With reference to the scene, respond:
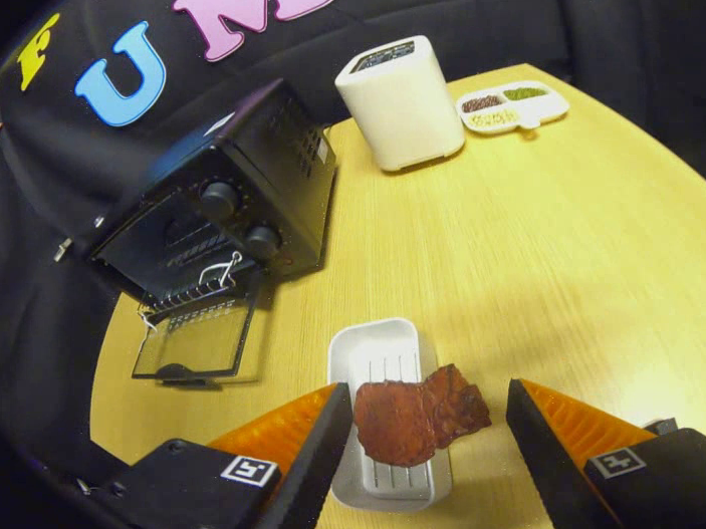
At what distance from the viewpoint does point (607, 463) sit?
0.052 meters

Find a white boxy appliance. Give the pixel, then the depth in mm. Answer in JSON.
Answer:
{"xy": [400, 105], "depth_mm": 331}

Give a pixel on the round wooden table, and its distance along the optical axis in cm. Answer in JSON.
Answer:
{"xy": [571, 262], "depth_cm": 22.0}

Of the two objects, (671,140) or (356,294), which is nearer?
(356,294)

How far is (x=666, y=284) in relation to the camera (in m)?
0.161

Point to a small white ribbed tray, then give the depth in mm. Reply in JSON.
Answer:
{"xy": [380, 348], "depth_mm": 244}

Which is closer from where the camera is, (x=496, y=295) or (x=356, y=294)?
(x=496, y=295)

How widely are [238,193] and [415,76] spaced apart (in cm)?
23.1

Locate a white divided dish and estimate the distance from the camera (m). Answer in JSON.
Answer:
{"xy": [514, 105], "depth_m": 0.366}

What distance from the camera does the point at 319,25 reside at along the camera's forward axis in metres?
0.573

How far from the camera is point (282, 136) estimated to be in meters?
0.344

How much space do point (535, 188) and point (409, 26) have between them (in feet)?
2.080

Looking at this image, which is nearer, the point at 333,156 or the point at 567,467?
the point at 567,467

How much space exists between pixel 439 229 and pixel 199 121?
778 millimetres

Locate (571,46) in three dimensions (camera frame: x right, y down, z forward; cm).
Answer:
(56.3, -71.2, 56.2)

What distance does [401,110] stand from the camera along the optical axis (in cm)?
33.7

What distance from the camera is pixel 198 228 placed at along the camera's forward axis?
493mm

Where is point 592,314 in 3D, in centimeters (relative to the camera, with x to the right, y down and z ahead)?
(16.8, 4.4, 18.8)

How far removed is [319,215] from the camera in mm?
379

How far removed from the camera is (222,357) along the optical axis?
36.4 cm

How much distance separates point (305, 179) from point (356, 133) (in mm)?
272

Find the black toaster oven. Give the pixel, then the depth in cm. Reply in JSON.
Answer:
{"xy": [220, 203], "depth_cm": 27.2}
